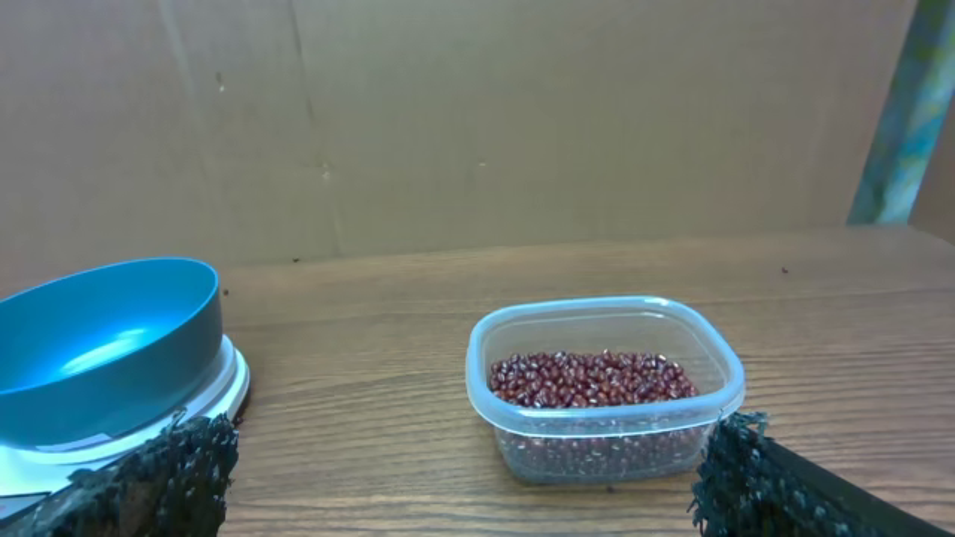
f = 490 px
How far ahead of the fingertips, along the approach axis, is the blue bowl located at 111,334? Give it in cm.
26.1
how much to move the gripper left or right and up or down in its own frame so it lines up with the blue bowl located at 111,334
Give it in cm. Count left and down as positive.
+29.9, +14.4
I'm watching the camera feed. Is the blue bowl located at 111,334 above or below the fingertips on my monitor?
above
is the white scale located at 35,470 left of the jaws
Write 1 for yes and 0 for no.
1
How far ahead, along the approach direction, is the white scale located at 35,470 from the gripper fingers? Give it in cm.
15.1
